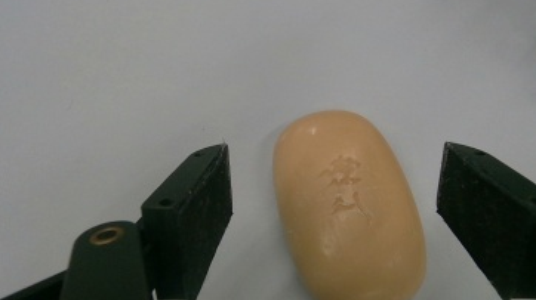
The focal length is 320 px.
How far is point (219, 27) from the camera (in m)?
0.209
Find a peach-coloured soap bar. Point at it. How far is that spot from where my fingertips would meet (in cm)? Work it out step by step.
Where the fingertips would meet: pixel (329, 167), depth ≈ 11.4 cm
Peach-coloured soap bar: pixel (347, 204), depth ≈ 13.0 cm
Ahead = object depth - fingertip depth = 13.0 - 11.4 = 1.6 cm
Right of the fingertips ≈ 0.9 cm
Down from the fingertips ≈ 1.6 cm
Total distance = √(ahead² + right² + down²) = √(1.6² + 0.9² + 1.6²) = 2.4 cm
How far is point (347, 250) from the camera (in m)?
0.123
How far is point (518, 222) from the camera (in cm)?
6.8
